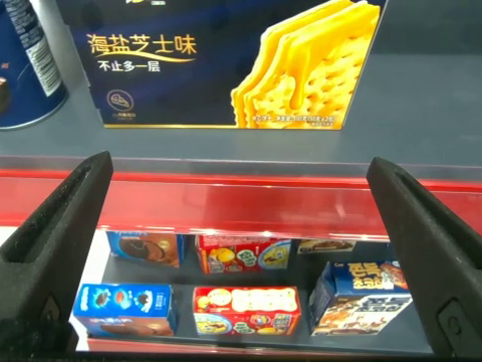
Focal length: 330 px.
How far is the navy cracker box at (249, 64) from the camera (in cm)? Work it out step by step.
Actual size ≈ 15.6 cm
Opposite edges: (82, 64), (363, 64)
Size in pixels = 363 - 82 = 281 px
Distance from the camera = focal length · actual size / size in pixels = 330 · 15.6 / 281 = 18.3 cm
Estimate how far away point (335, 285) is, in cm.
40.1
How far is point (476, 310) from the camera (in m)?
0.072
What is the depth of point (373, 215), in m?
0.198
